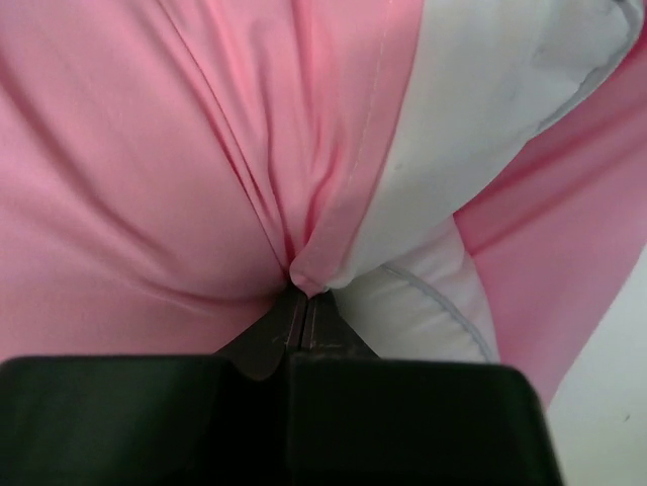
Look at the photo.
nearest to cam (the point at (x=333, y=311)|the point at (x=590, y=422)) = The point at (x=333, y=311).
straight-line distance the point at (x=333, y=311) to the point at (x=638, y=338) = 27.3 centimetres.
farthest of the point at (x=638, y=338) and the point at (x=301, y=347) = The point at (x=638, y=338).
the point at (x=621, y=300) depth (from camera) = 26.7 centimetres.
